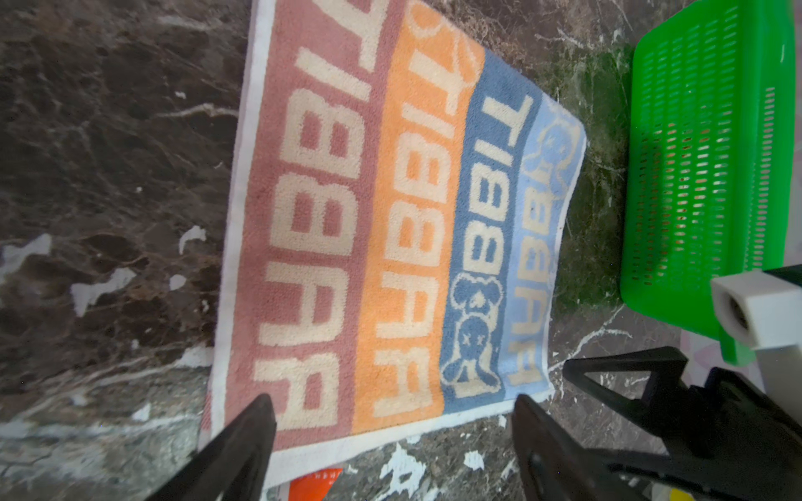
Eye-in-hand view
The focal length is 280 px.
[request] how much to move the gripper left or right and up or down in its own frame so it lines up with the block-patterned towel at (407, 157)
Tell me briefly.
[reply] Go 1 inch to the right and 2 inches up.
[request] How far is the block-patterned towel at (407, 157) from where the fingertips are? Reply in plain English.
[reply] Straight-line range from the fingertips to the block-patterned towel at (407, 157): 5 inches.
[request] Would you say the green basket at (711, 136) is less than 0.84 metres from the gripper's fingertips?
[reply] yes
